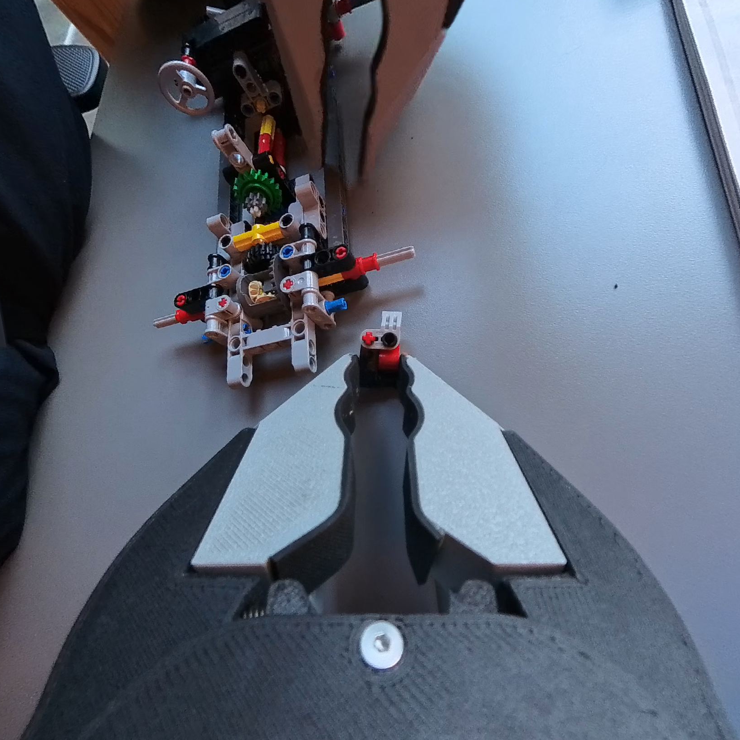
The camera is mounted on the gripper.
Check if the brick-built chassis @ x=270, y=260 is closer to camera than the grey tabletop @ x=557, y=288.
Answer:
No.
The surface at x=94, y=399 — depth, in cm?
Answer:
20.9 cm.
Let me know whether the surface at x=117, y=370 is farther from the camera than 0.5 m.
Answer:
No.
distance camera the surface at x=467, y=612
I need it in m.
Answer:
0.054 m.
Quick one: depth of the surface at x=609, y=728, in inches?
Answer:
1.5 in.
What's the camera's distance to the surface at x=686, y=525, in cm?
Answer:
10.7 cm.
